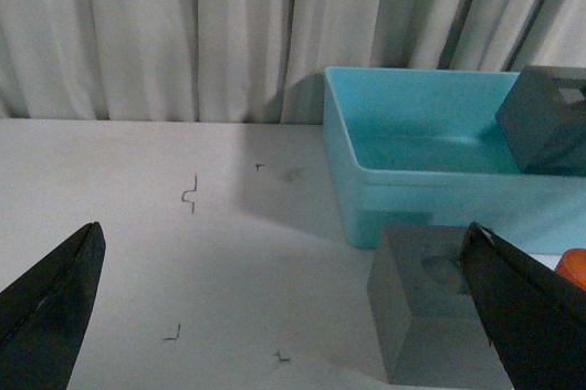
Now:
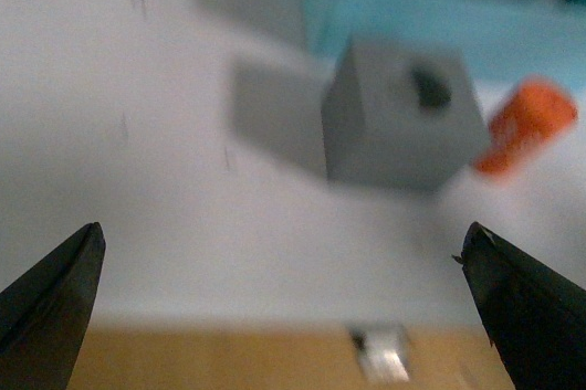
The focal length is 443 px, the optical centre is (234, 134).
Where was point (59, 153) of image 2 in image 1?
[117, 362]
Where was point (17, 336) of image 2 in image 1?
on the gripper
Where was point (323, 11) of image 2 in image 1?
[354, 203]
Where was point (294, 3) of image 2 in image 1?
[329, 194]
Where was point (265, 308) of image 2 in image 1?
out of view
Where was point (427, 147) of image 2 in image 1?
[479, 336]
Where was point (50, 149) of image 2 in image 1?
[109, 359]
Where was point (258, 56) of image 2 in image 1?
[300, 248]
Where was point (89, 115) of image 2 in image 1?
[145, 320]
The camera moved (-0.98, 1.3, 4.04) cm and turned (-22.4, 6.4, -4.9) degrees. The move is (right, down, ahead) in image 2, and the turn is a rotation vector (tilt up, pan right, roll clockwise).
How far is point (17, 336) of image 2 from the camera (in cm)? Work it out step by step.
Same point in image 1: it moves with the camera, so can't triangulate
Depth by eye: about 6.7 cm
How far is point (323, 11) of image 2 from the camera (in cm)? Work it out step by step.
Same point in image 1: (354, 203)
Lens distortion: small
Without the rotation = (354, 203) rotated by (22.4, -6.4, 4.9) degrees = (304, 36)
Parallax in y = 36 - 11 = 25 px
Pixels from centre = 36 - 134 = -98 px
Depth = (focal length * move down - pixels from centre * move ahead) / parallax = (443 * 1.3 - (-98) * 4.04) / 25 = (575.9 - (-395.92)) / 25 = 971.82 / 25 = 38.9 cm
